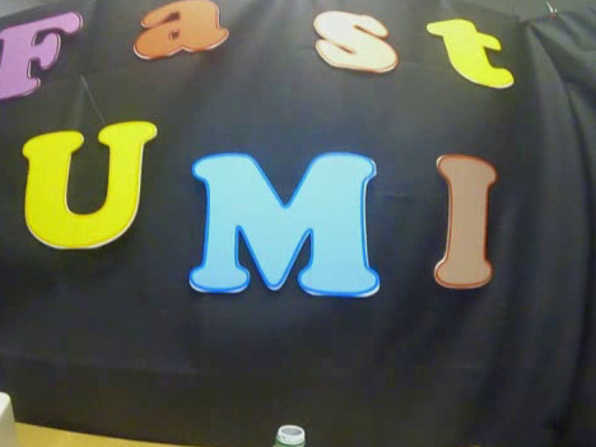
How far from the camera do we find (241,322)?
734 millimetres

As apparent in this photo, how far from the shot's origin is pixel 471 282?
0.773 metres

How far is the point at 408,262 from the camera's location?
2.518ft

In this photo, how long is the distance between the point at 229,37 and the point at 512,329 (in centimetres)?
88.5

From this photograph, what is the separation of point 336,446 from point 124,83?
95.8 cm

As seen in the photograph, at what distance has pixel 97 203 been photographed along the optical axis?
0.752 m

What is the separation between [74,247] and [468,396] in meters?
0.870

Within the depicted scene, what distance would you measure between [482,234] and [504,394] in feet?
1.242

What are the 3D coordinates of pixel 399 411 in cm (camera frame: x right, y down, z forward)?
(21.9, 40.5, 73.4)

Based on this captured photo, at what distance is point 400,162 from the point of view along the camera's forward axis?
0.792 m

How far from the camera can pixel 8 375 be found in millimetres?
689

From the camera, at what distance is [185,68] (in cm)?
79.7

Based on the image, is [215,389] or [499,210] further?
[499,210]

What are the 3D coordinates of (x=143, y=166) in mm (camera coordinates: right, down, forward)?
(-286, -137, 764)

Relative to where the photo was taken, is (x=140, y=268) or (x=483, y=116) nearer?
(x=140, y=268)

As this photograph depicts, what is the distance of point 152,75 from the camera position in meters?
0.793

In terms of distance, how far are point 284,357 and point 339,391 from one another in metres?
0.134

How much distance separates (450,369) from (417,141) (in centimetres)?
50.9

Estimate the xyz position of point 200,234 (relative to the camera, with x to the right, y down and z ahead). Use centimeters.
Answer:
(-17.6, 2.2, 75.1)

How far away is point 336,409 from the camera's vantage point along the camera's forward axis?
72.7 cm
